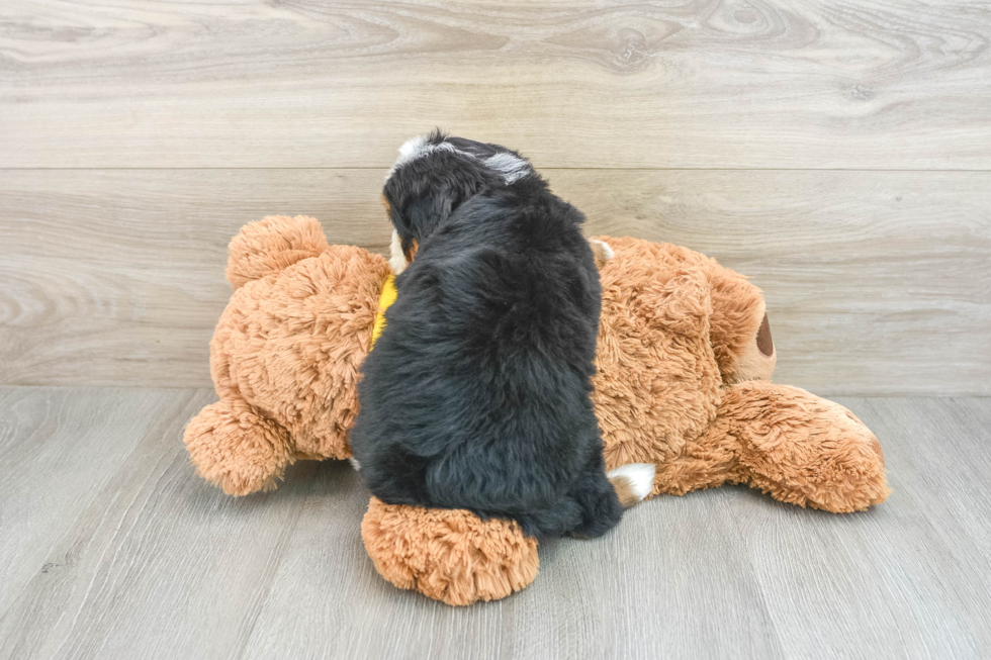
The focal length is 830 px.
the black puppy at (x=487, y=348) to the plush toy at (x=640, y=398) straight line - 17.1 cm
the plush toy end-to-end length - 50.6 cm
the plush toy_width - 28.8 cm
